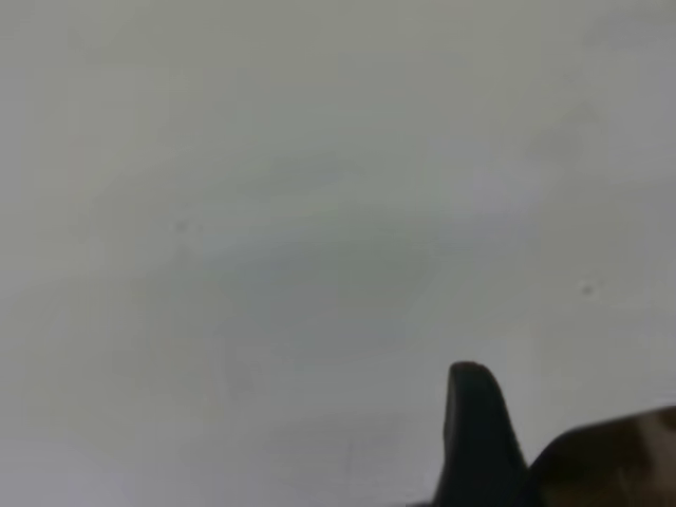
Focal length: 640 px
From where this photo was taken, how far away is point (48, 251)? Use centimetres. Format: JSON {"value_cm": 48.6}
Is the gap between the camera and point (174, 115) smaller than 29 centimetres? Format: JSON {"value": false}
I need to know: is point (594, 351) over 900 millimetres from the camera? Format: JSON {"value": false}
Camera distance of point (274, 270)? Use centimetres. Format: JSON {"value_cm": 46.8}
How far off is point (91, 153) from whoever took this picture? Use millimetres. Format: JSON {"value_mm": 515}
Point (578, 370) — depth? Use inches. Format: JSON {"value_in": 16.8}
